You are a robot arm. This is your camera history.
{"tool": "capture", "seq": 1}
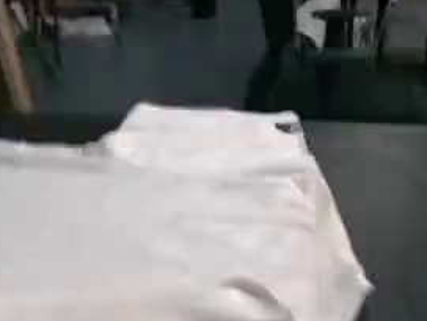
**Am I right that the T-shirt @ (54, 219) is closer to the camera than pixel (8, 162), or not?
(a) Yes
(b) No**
a

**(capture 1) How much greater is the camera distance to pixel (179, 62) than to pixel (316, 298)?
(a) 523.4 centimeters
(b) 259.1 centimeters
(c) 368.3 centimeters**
c

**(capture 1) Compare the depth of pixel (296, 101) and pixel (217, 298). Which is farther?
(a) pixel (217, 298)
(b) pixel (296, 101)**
b

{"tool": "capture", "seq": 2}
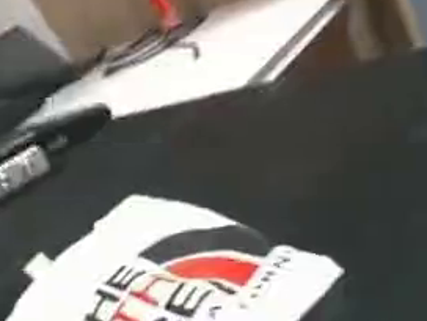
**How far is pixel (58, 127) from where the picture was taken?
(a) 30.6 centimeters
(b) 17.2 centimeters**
a

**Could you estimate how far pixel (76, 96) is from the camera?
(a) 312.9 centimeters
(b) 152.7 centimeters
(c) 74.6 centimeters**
b

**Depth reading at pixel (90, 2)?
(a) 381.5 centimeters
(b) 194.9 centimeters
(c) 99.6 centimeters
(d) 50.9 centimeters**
b

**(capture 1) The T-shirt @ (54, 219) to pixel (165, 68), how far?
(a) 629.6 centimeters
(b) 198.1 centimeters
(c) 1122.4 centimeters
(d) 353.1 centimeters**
d

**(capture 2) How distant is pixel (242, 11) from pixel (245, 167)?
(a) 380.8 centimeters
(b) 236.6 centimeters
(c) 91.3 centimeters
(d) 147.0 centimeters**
c

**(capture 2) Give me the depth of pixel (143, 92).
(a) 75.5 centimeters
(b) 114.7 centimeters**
b

